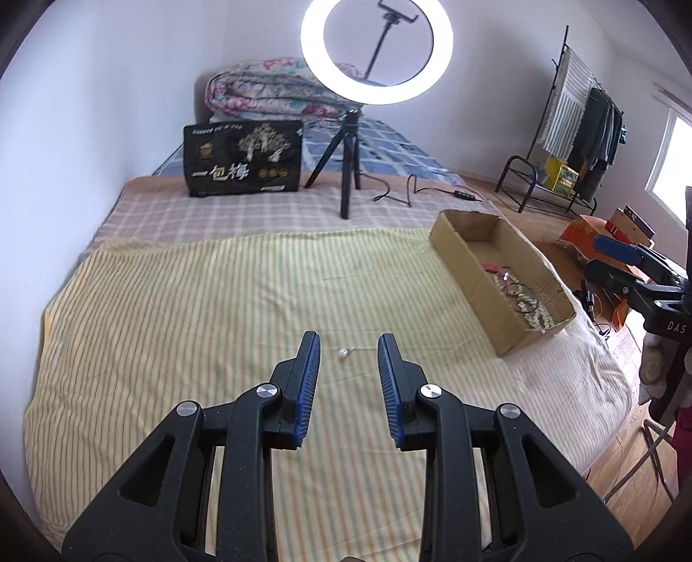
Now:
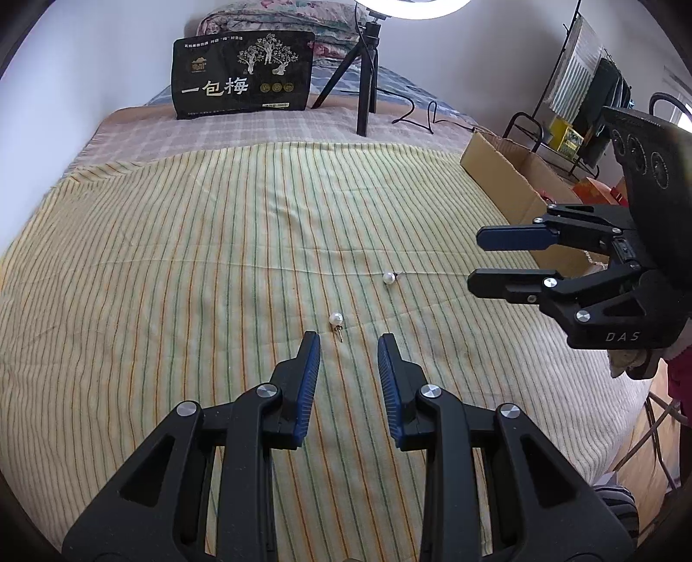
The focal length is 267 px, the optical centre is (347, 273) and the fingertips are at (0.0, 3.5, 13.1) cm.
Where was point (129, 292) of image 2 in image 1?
[166, 354]
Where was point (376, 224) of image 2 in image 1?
[341, 309]
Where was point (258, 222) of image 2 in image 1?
[254, 309]
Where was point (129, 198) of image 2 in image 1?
[158, 277]
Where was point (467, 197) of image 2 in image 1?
[427, 276]
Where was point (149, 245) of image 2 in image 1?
[178, 321]
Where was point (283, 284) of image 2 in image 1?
[270, 356]
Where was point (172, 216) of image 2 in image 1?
[193, 299]
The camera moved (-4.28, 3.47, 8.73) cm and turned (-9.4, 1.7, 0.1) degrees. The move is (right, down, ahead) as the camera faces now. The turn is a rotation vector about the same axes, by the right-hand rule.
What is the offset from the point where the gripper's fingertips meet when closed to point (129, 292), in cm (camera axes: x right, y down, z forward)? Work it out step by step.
In image 1: (166, 354)
Lens distortion: significant, but it mostly cancels in the depth
With the camera's turn undone = (166, 354) rotated by (9.4, -1.7, -0.1) degrees = (161, 309)
Parallax in x = 161 - 129 = 32 px
Pixels from centre = 161 - 347 = -186 px
Depth = (focal length * move right - pixels from centre * move ahead) / parallax = (267 * (-4.28) - (-186) * 8.73) / 32 = (-1142.76 - (-1623.78)) / 32 = 481.02 / 32 = 15.0 cm
Right of the camera ≈ -16.2 cm
Down from the camera ≈ 1.5 cm
Offset = (right, down, depth) - fingertips = (-16.2, 1.5, 15.0) - (0.0, 3.5, 13.1) = (-16.2, -2.0, 1.9) cm
Between the fingers? no
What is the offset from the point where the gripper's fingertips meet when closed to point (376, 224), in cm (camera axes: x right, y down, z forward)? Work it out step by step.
In image 1: (341, 309)
Lens distortion: small
With the camera's turn undone = (341, 309) rotated by (9.4, -1.7, -0.1) degrees = (333, 265)
Parallax in x = 333 - 376 = -43 px
Pixels from centre = 333 - 347 = -14 px
Depth = (focal length * move right - pixels from centre * move ahead) / parallax = (267 * (-4.28) - (-14) * 8.73) / (-43) = (-1142.76 - (-122.22)) / (-43) = -1020.54 / (-43) = 23.7 cm
Right of the camera = (x - centre x) * depth / focal length = (376 - 347) * 23.7 / 267 = 2.6 cm
Down from the camera = (y - centre y) * depth / focal length = (224 - 273) * 23.7 / 267 = -4.3 cm
Offset = (right, down, depth) - fingertips = (2.6, -4.3, 23.7) - (0.0, 3.5, 13.1) = (2.6, -7.8, 10.6) cm
Between the fingers? no
